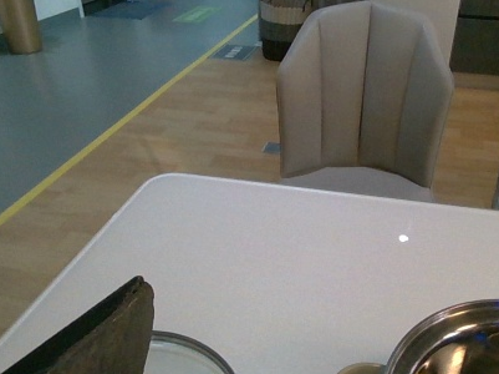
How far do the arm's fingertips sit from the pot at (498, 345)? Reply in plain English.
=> My estimate: 35.3 cm.
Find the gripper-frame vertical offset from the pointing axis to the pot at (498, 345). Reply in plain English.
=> It's 24.1 cm down in the gripper's frame.
